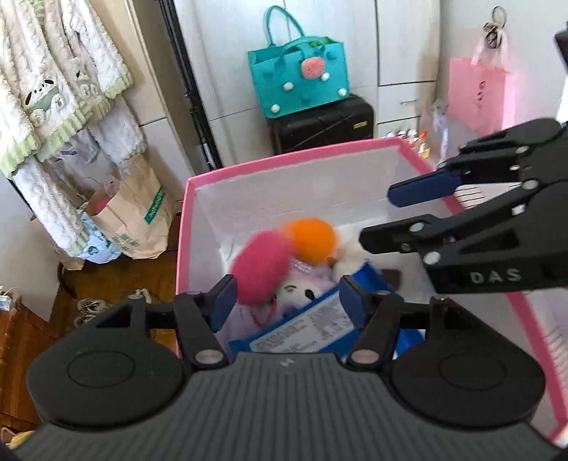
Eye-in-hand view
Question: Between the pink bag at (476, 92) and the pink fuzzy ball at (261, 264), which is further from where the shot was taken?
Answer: the pink bag

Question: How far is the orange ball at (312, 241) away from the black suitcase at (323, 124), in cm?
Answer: 66.8 centimeters

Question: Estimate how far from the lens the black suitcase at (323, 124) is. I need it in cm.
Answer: 80.0 centimeters

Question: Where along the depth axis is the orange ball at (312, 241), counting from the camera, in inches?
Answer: 8.7 inches

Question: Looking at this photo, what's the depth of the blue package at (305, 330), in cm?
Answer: 18.2 centimeters

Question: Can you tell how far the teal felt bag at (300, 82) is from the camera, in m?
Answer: 0.725 meters

